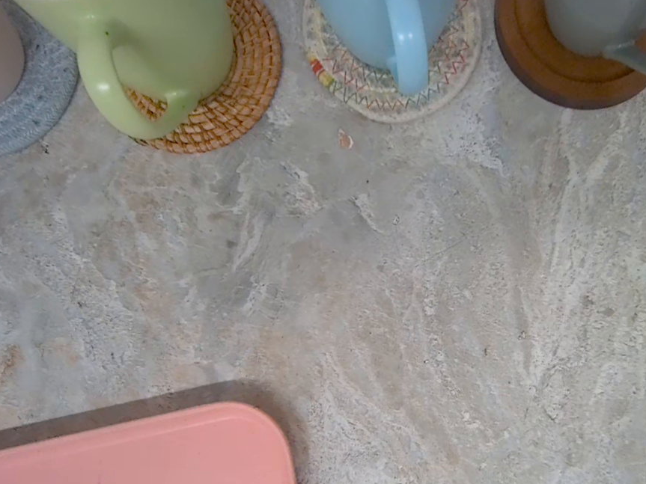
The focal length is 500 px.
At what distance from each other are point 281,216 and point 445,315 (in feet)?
0.356

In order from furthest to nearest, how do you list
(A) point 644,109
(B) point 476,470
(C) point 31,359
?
(C) point 31,359, (A) point 644,109, (B) point 476,470

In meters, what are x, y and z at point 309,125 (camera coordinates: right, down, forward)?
(-0.005, -0.063, 0.316)

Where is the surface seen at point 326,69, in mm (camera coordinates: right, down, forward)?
(6, -92, 312)

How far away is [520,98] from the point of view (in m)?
0.293

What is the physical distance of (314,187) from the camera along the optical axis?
0.307m

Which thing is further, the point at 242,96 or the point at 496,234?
the point at 242,96

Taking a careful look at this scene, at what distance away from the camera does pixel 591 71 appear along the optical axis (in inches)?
10.93

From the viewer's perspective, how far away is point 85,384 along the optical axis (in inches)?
12.25

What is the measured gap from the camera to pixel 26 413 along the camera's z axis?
31.5cm

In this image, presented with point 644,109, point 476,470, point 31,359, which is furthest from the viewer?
point 31,359

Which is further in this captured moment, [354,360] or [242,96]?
[242,96]

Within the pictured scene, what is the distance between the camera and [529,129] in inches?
11.36

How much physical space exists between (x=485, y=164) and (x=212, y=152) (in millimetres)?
160

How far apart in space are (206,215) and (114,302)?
0.069 metres

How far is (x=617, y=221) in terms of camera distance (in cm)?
26.8

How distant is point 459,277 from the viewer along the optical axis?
0.280 meters

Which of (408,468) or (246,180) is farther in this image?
(246,180)

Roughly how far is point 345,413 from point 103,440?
0.132 meters

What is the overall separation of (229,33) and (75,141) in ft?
0.374

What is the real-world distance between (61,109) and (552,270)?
0.978 feet

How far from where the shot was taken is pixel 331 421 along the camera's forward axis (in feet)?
0.914

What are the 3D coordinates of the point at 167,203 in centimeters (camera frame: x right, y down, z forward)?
(-8.6, -1.9, 32.3)
